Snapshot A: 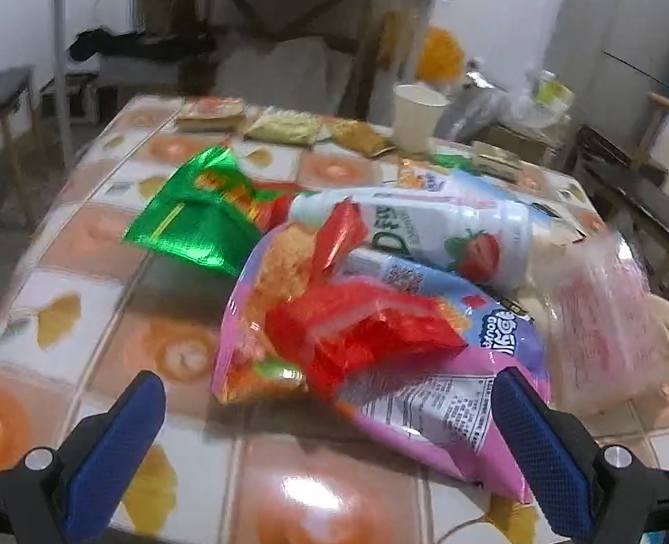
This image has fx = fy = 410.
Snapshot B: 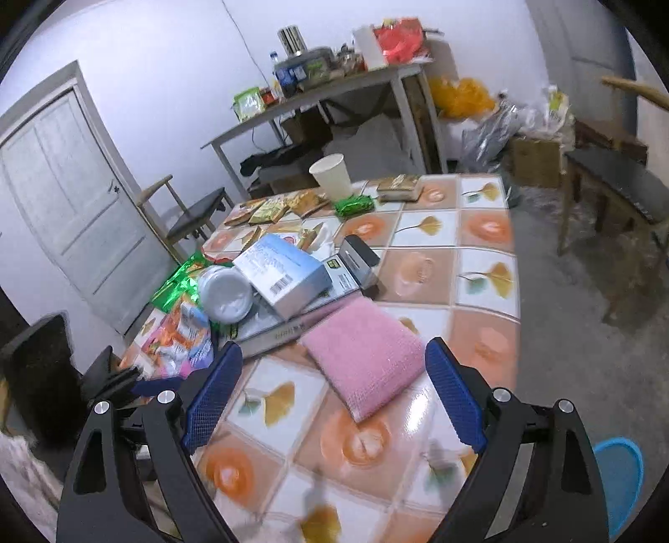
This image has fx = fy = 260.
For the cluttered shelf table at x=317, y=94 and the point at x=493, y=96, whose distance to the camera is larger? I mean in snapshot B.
Checking the cluttered shelf table at x=317, y=94 against the point at x=493, y=96, the farther from the camera turns out to be the point at x=493, y=96.
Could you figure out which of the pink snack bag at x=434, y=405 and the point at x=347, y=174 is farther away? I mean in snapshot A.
As for the pink snack bag at x=434, y=405 and the point at x=347, y=174, the farther away is the point at x=347, y=174.
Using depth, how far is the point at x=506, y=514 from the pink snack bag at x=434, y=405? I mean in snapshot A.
A string stretched from the point at x=506, y=514 to the pink snack bag at x=434, y=405 would measure 0.081 m.
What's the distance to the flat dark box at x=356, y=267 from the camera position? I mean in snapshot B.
Looking through the camera, the flat dark box at x=356, y=267 is about 0.298 m away.
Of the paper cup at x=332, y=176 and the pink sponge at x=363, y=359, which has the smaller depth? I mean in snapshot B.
Weighing the paper cup at x=332, y=176 against the pink sponge at x=363, y=359 for camera distance, the nearer is the pink sponge.
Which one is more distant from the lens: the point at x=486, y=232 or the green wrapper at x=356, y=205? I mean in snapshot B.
Comparing the point at x=486, y=232 with the green wrapper at x=356, y=205, the object at greater depth is the green wrapper at x=356, y=205.
